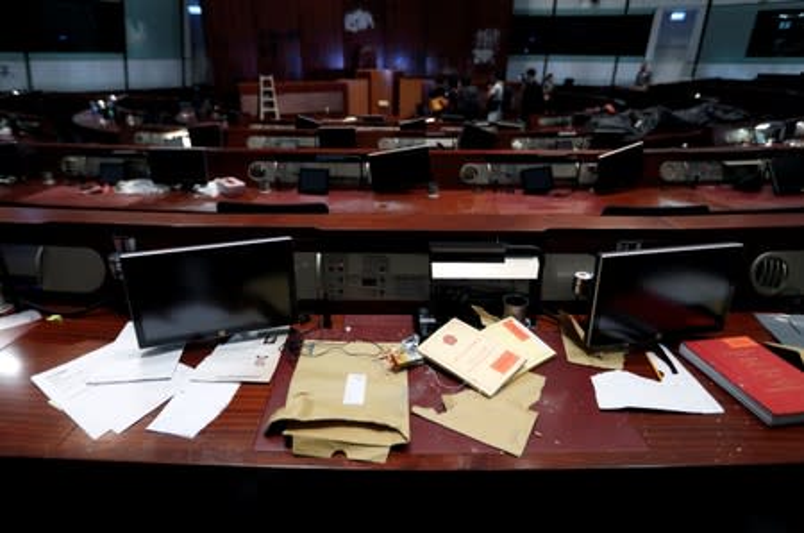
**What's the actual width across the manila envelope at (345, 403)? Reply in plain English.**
The real-world width of the manila envelope at (345, 403) is close to 0.28m.

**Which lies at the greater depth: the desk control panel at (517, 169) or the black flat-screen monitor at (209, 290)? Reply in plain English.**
In this photo, of the desk control panel at (517, 169) and the black flat-screen monitor at (209, 290), the more distant one is the desk control panel.

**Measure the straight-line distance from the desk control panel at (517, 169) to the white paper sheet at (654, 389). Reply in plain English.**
A straight line from the desk control panel at (517, 169) to the white paper sheet at (654, 389) would be 2.25m long.

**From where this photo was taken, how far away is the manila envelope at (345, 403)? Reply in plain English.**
From where the picture was taken, the manila envelope at (345, 403) is about 1.39m away.

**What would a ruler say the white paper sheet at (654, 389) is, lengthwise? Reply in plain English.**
The real-world length of the white paper sheet at (654, 389) comes to approximately 0.31m.

